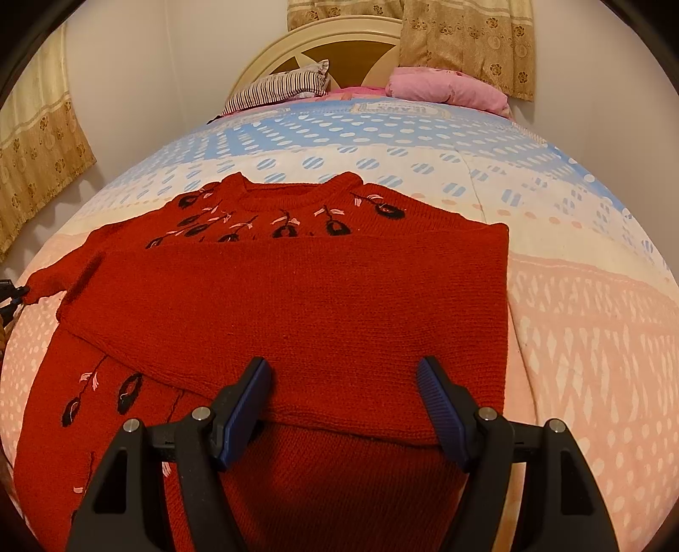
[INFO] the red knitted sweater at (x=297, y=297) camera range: 14.7 centimeters
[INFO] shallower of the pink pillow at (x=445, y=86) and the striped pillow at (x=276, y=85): the pink pillow
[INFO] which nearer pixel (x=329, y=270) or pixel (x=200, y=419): pixel (x=200, y=419)
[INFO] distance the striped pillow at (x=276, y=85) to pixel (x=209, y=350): 154.0 centimeters
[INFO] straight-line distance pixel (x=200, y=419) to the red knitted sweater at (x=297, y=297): 9.1 centimeters
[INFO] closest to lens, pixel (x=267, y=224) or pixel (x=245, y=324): pixel (x=245, y=324)
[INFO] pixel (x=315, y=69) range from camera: 111.1 centimeters
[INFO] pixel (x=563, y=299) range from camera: 13.9 centimeters
